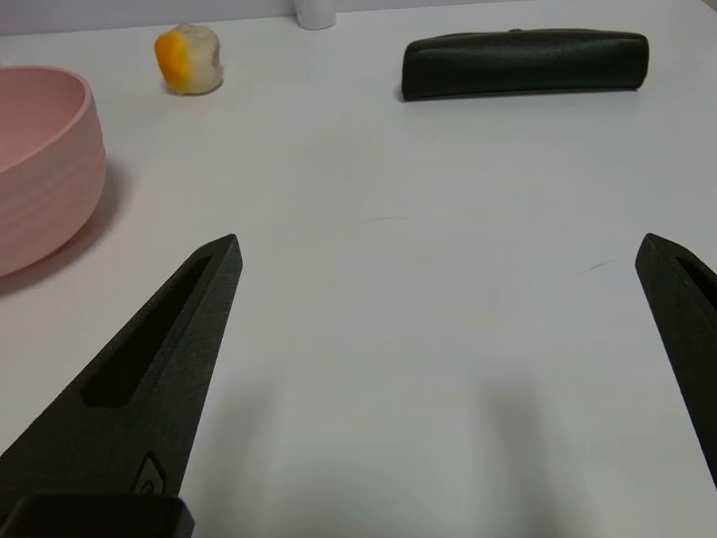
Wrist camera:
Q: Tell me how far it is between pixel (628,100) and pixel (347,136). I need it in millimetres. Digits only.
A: 208
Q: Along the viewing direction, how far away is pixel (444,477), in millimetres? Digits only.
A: 181
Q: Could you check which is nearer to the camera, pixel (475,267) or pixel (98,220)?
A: pixel (475,267)
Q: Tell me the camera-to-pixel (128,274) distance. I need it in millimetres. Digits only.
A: 282
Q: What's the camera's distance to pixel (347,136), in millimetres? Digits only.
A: 367
